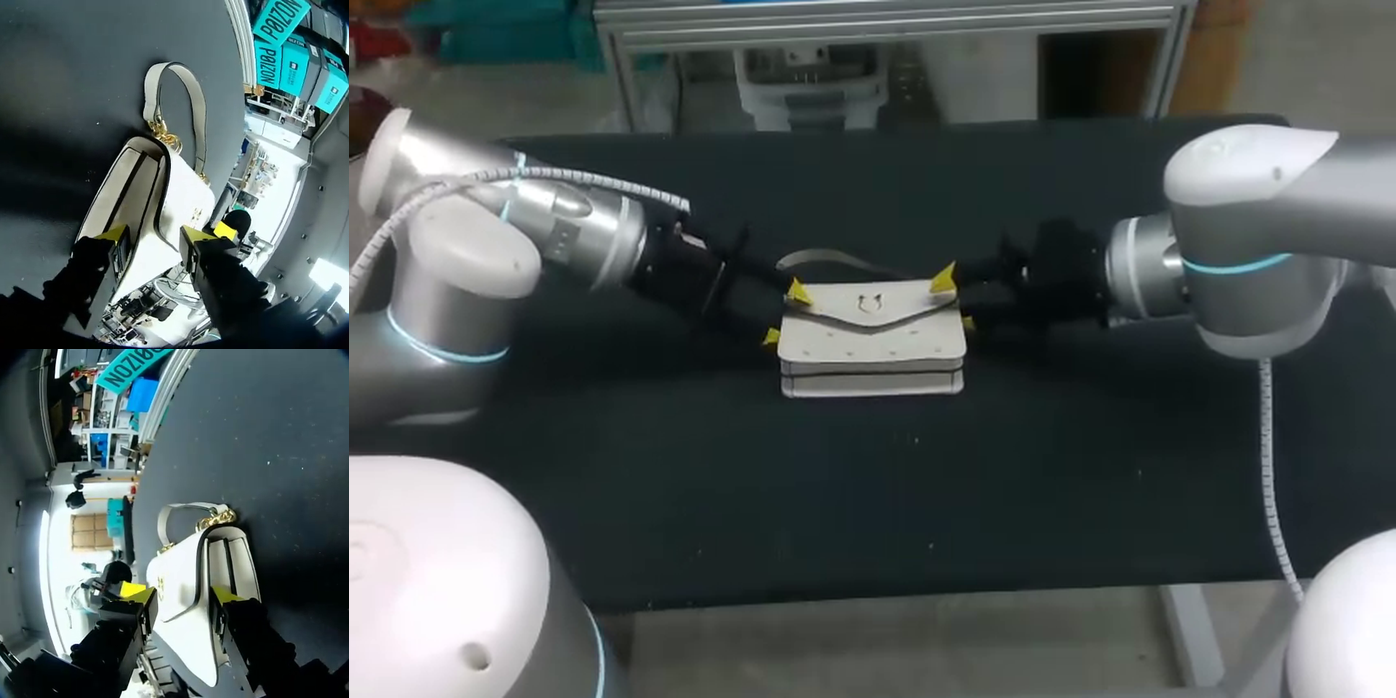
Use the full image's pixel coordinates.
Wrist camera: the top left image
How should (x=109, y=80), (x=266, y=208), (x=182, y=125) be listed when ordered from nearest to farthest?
1. (x=109, y=80)
2. (x=182, y=125)
3. (x=266, y=208)

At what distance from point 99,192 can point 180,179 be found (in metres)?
0.066

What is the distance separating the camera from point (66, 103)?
0.067 metres

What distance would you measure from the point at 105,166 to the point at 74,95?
0.061 m

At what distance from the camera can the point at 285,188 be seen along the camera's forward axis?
3777 mm

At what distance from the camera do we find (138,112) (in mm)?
120

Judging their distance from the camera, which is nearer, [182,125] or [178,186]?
[178,186]

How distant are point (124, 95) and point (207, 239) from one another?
117mm

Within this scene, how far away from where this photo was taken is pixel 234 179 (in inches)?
168.48

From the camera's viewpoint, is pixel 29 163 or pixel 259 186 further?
pixel 259 186

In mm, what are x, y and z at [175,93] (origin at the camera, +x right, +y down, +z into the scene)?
(3, -86, 150)

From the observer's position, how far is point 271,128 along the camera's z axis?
3.099 metres

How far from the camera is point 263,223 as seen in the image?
3911 millimetres

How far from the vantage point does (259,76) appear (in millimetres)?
670

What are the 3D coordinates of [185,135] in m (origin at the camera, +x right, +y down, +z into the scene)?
(0.016, -0.052, 0.201)

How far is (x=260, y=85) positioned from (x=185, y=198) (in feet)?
3.349

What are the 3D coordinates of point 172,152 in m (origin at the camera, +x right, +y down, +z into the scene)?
(-0.001, -0.016, 0.114)

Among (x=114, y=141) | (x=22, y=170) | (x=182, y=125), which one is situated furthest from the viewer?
(x=182, y=125)

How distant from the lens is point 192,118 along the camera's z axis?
0.200 m

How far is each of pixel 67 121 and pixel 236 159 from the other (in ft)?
2.429

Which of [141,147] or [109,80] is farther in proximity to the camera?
[141,147]

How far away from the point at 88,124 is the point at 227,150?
1.462 feet

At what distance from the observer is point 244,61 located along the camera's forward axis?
596 mm
